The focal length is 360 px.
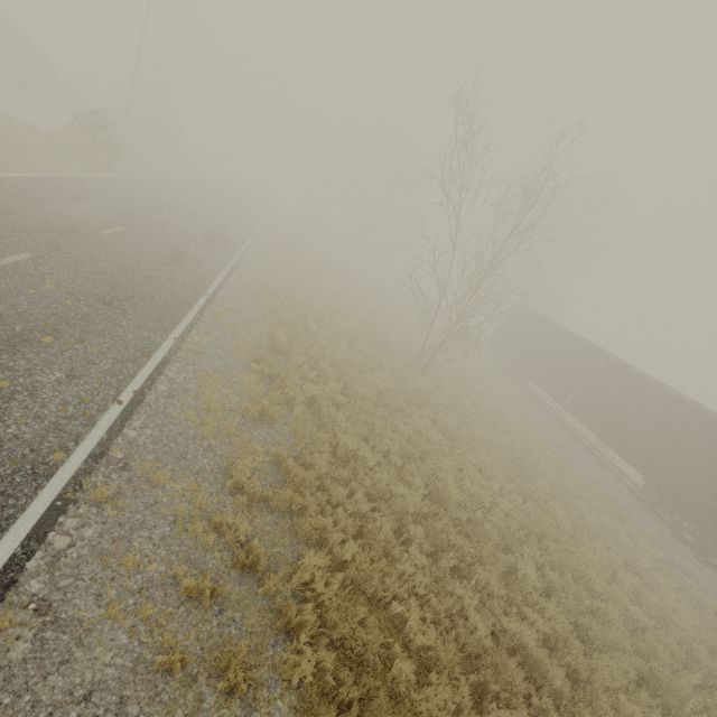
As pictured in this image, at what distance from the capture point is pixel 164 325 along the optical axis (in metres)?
9.10

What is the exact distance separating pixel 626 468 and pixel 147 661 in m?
26.9

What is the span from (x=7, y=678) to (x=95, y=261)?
9.50 m

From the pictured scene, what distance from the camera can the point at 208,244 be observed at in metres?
16.9

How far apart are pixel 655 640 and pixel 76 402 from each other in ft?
45.0

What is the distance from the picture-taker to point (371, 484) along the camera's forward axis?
798 centimetres

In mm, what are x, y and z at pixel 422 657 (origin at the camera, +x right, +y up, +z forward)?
(964, -4467, 5363)

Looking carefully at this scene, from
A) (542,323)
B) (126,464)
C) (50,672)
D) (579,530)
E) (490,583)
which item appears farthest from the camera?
(542,323)

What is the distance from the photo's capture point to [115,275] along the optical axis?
9.83 metres

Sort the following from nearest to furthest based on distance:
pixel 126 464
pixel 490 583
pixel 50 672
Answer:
pixel 50 672 → pixel 126 464 → pixel 490 583

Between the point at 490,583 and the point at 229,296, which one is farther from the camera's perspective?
the point at 229,296

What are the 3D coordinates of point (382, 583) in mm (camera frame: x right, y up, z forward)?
(399, -3725, 5945)

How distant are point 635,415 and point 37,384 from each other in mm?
21990

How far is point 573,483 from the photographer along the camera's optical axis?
14062 mm

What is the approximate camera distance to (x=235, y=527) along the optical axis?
17.3 feet

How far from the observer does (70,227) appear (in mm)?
10766

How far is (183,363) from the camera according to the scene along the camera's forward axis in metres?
8.45

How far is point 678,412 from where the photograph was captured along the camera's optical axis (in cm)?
1586

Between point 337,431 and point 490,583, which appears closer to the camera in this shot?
point 490,583

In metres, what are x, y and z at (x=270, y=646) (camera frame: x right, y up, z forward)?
(-1.10, -3.62, 4.50)

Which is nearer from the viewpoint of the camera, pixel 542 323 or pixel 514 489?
pixel 514 489

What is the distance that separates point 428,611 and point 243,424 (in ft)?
16.2
